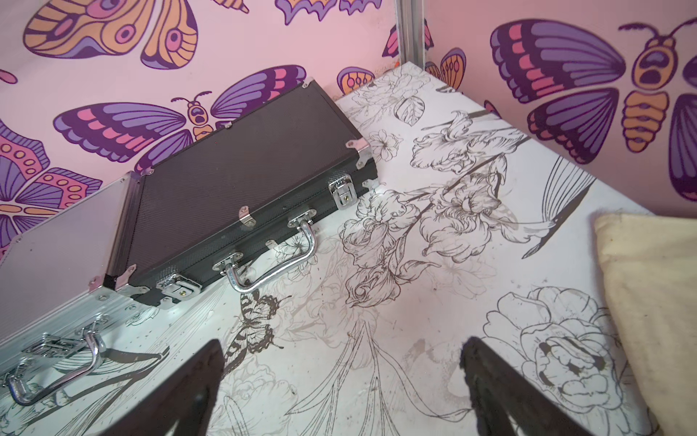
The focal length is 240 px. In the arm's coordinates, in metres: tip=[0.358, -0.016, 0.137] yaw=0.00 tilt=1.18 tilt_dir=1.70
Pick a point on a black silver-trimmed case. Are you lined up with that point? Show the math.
Black silver-trimmed case: at (233, 180)
Spot straight below the gripper: (392, 393)
Error right in the image ≈ -0.155 m
Error up in the image ≈ 0.193 m
Image right, in the arm's axes = (cos(yaw), sin(yaw)) = (cos(0.00), sin(0.00)) = (1.000, 0.000)
Image up, in the arm's axes = (-sin(yaw), cos(yaw)) = (0.000, 1.000)
Move = error right × image right + error up × image up = -0.155 × (1.000, 0.000) + 0.193 × (0.000, 1.000) = (-0.155, 0.193) m
Target = tip + move = (0.358, -0.016) + (-0.155, 0.193) = (0.203, 0.177) m
Distance to move = √((-0.155)² + 0.193²) = 0.248 m
Lined up (within 0.02 m)? 0.248 ≥ 0.02, so no
